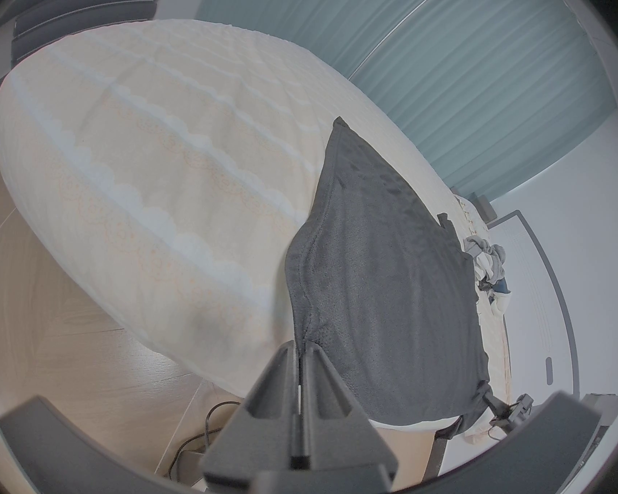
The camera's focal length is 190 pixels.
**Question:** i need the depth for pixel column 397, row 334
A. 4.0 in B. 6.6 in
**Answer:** B

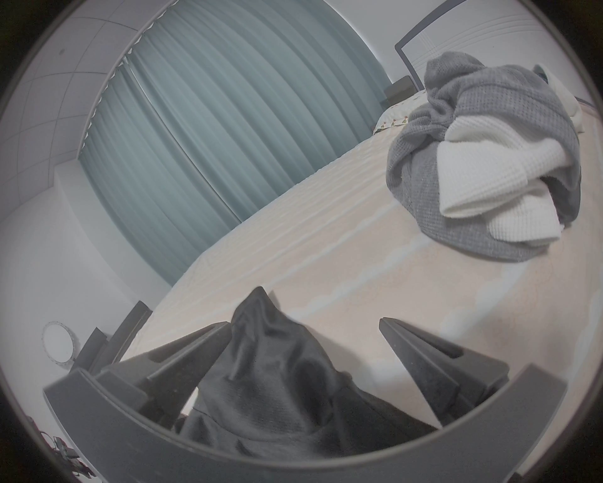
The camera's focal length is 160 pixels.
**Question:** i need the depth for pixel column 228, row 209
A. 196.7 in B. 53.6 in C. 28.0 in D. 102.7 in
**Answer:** B

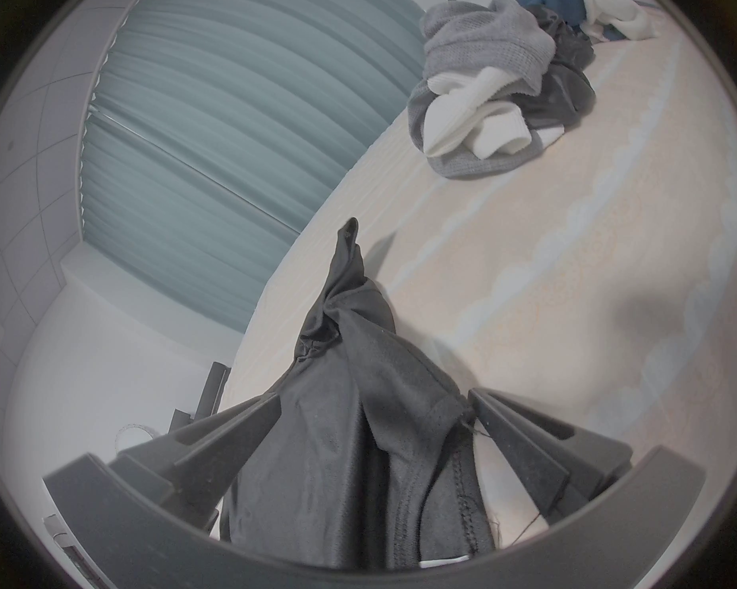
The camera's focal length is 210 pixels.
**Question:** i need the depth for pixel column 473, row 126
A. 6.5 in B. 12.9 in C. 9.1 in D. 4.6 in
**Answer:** D

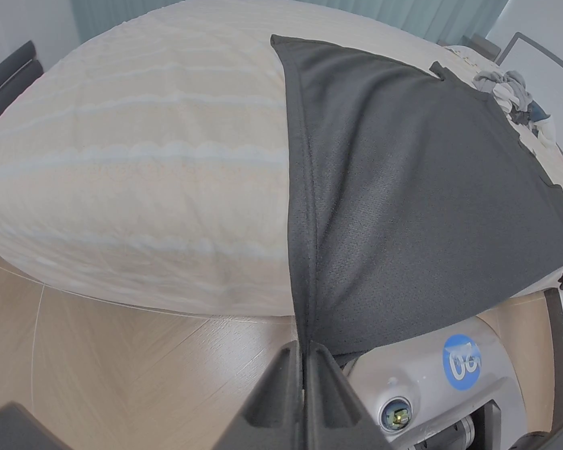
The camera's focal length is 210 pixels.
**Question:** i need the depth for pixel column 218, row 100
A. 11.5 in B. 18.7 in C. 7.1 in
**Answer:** C

